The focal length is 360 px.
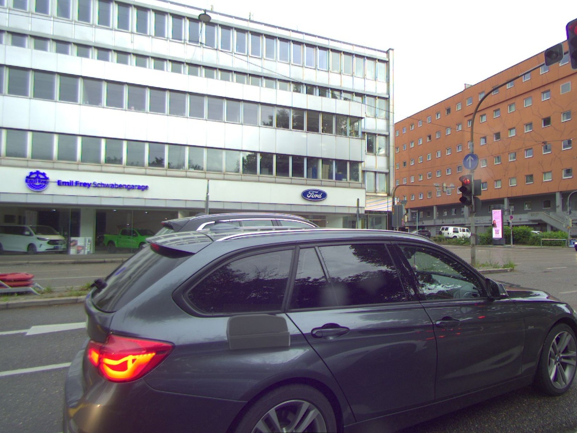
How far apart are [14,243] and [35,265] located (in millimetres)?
11878

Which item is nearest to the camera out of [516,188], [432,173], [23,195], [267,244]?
[267,244]

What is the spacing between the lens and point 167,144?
26627 millimetres

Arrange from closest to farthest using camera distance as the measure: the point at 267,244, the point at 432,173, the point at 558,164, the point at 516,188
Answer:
the point at 267,244 < the point at 558,164 < the point at 516,188 < the point at 432,173

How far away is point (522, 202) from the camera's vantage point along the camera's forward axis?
58.3 metres

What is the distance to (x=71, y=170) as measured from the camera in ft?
72.2

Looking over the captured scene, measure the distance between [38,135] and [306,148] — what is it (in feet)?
60.0

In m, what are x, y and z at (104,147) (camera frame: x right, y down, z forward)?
(-12.76, -4.62, 25.41)

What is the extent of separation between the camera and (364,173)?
33.2 meters

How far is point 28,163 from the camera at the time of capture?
839 inches

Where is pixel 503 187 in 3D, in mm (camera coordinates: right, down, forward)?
(36082, -4623, 58029)

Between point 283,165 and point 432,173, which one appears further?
point 432,173

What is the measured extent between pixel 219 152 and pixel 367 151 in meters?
14.3

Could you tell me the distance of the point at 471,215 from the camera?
63.8 metres

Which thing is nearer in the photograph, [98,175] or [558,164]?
[98,175]

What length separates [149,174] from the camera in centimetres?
2341

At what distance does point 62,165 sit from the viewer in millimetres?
21855

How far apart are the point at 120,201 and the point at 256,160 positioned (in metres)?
9.29

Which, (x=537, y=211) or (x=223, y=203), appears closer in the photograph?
(x=223, y=203)

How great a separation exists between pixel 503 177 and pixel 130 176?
57963 mm

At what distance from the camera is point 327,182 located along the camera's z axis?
27.7m

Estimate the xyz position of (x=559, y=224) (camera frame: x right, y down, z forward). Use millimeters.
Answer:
(36960, 1035, 46667)

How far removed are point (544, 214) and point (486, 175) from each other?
14.2 m
